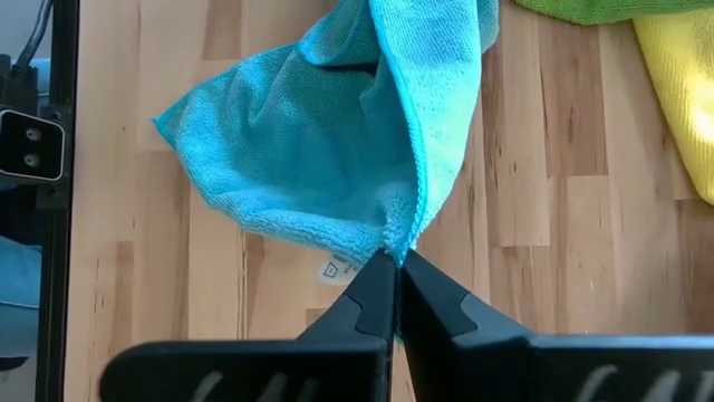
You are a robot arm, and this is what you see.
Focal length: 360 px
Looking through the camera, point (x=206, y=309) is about 27 cm away.
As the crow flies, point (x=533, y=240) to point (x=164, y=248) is 27 cm.
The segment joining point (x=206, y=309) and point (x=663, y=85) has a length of 37 cm.
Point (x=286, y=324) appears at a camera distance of 27 cm.
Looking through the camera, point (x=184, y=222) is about 27 cm away.
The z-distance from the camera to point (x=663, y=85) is 25 cm.
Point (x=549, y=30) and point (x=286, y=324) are 29 cm apart.
